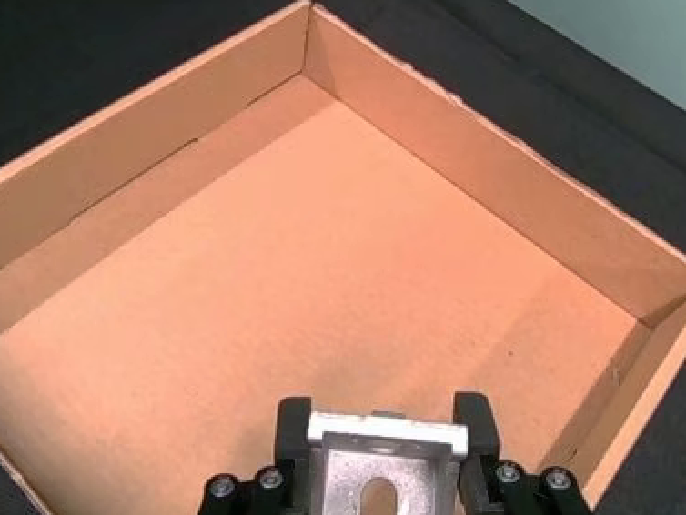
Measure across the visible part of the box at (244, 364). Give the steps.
Physical size ≈ 21.2 cm
Edges: (26, 492), (569, 176)
Size in the image = √((569 − 26)² + (492 − 176)²) = 628 px
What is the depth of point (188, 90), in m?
0.28
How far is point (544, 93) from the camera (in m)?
0.36
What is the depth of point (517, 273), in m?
0.29
